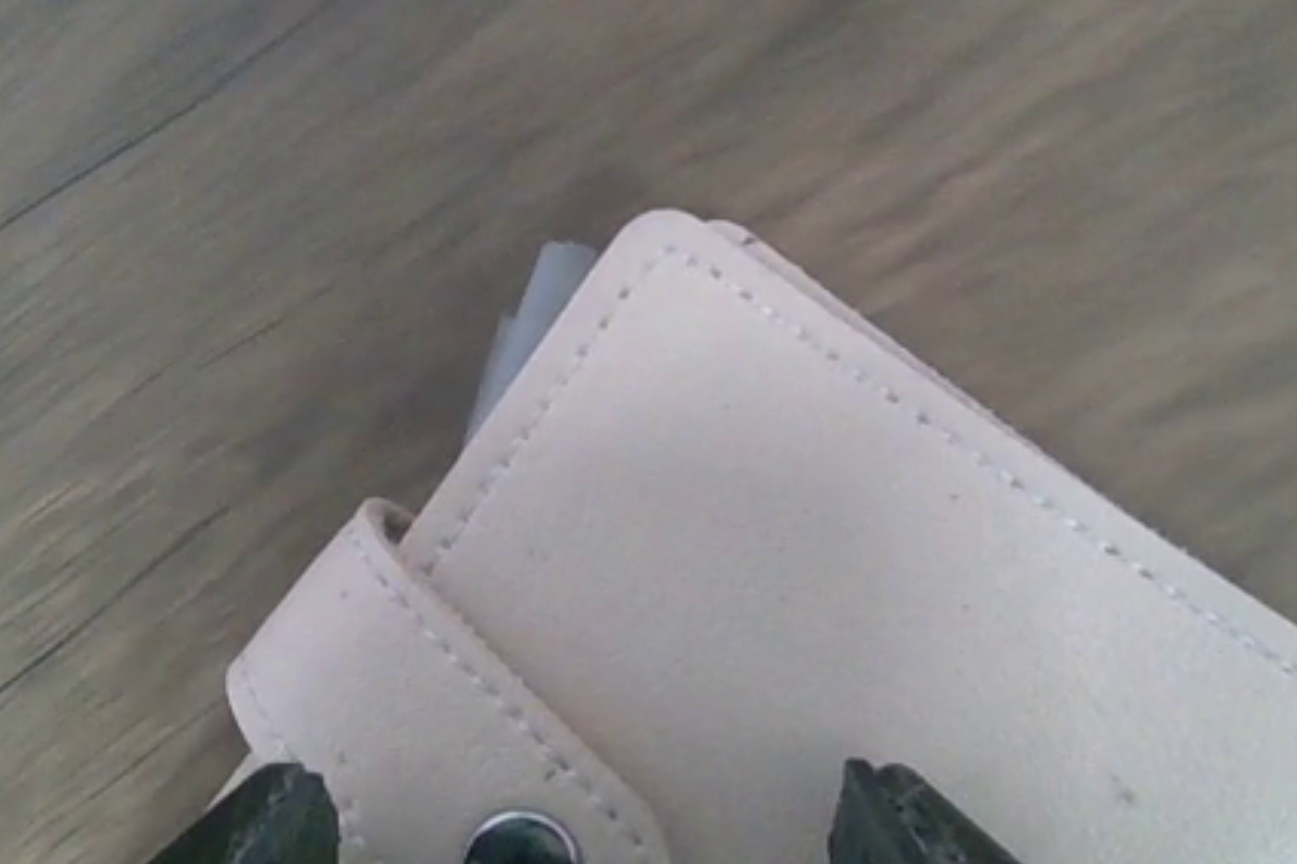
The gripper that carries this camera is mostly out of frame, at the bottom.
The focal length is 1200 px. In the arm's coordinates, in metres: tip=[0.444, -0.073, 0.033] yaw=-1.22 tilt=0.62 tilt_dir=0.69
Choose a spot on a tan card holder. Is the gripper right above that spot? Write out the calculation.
Tan card holder: pixel (877, 685)
Going straight down, the gripper lands at: (584, 839)
Error right in the picture ≈ 0.023 m
Error up in the picture ≈ 0.013 m
Picture right, in the arm's axes = (cos(yaw), sin(yaw)) = (cos(-1.22), sin(-1.22)) = (0.344, -0.939)
Picture up, in the arm's axes = (-sin(yaw), cos(yaw)) = (0.939, 0.344)
Move = error right × picture right + error up × picture up = 0.023 × (0.344, -0.939) + 0.013 × (0.939, 0.344) = (0.020, -0.017) m
Target = tip + move = (0.444, -0.073) + (0.020, -0.017) = (0.464, -0.090) m
Distance to move = √(0.020² + (-0.017)²) = 0.026 m
Lined up (within 0.02 m)? 0.026 ≥ 0.02, so no
